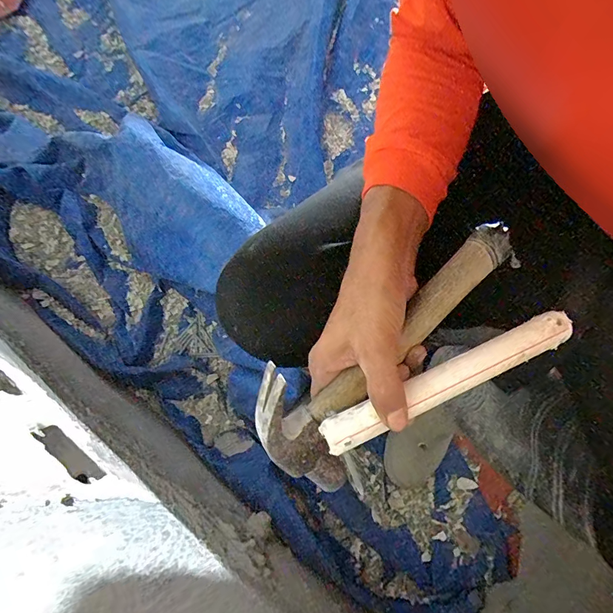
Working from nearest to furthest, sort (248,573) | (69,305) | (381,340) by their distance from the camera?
(381,340), (248,573), (69,305)

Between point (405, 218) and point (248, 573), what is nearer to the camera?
point (405, 218)

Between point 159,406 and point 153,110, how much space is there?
2.405 ft

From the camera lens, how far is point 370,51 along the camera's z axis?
100.8 centimetres

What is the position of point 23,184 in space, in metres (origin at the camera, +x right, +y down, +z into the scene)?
(-0.603, -0.259, 0.819)

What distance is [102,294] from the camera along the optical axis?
0.814 metres

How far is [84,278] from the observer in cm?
82.5

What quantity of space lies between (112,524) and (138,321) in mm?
477

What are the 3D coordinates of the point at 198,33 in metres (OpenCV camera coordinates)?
(-0.284, -0.714, 1.006)

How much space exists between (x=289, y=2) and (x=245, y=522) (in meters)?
1.271

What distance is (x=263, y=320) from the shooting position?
0.376m

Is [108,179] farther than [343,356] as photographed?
Yes

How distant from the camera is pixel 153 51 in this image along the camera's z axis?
0.966m

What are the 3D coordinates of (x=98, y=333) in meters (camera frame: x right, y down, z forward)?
(-0.420, 0.054, 0.774)

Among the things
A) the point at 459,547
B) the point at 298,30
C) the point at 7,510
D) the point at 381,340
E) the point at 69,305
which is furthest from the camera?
the point at 298,30

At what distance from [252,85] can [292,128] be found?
0.151 metres

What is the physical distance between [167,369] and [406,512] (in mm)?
528

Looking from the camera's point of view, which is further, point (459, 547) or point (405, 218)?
point (459, 547)

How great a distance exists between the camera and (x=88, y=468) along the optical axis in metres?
0.454

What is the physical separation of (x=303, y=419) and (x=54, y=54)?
46.77 inches

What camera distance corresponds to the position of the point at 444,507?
721 millimetres

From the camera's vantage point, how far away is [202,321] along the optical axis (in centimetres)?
79.5

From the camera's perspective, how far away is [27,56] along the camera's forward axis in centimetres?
92.8
